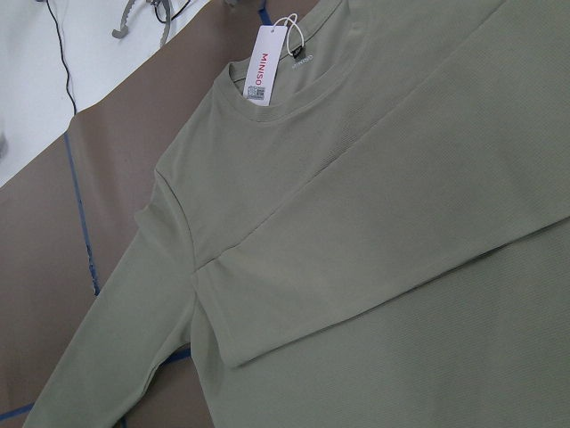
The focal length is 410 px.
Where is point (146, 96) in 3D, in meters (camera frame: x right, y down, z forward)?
(-0.198, -0.164, 0.584)

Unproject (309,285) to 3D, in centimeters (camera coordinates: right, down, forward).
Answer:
(2.4, 7.6, 42.6)

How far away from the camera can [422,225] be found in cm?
37.2

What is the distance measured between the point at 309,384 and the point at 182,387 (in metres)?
0.183

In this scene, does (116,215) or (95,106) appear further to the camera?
(95,106)

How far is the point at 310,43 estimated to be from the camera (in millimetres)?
451

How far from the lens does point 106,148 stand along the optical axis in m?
0.622

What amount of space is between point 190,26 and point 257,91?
0.156 m

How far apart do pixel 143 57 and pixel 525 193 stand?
0.674 m

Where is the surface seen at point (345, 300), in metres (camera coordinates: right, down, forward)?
(0.058, 0.087, 0.405)

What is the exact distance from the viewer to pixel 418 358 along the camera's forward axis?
36.9 cm

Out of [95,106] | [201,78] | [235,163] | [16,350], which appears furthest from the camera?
[16,350]

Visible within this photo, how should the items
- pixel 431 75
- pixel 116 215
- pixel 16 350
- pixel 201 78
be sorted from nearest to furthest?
pixel 431 75
pixel 201 78
pixel 116 215
pixel 16 350

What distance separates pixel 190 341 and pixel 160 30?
542 millimetres

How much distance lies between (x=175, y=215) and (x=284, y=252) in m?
0.173

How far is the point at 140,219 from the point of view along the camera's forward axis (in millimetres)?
570

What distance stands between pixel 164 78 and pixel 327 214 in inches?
12.43

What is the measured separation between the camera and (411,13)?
395 millimetres

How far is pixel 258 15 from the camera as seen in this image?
49.0 centimetres

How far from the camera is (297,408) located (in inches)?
16.81

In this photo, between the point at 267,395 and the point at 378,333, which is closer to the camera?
the point at 378,333

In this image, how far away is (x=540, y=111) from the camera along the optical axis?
330 millimetres

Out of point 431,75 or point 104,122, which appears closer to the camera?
point 431,75
